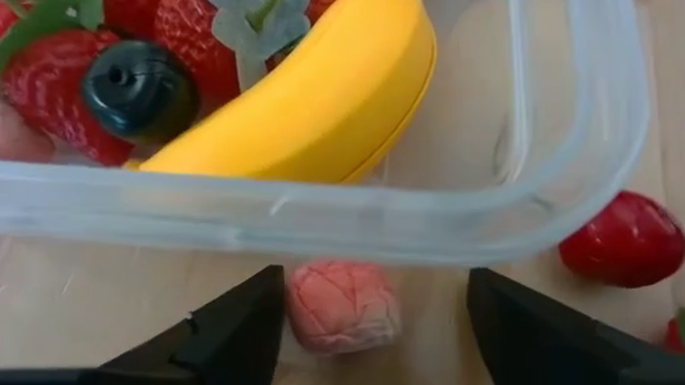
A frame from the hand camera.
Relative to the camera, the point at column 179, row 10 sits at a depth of 11 centimetres.
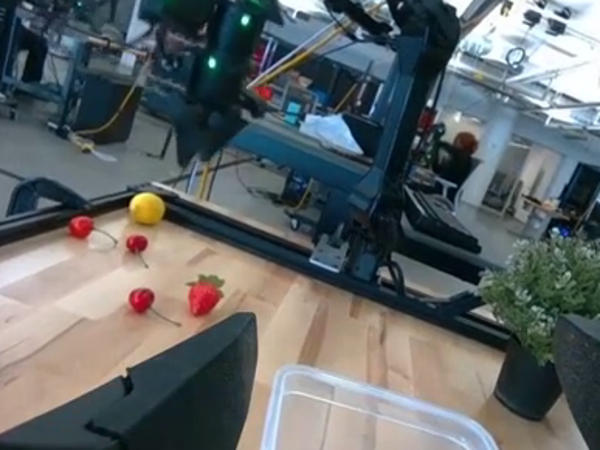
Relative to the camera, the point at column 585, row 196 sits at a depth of 401 centimetres.
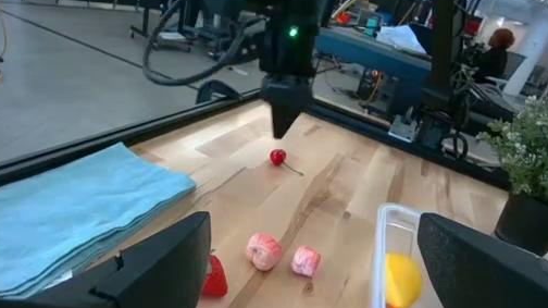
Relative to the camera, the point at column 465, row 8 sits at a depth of 54 centimetres.
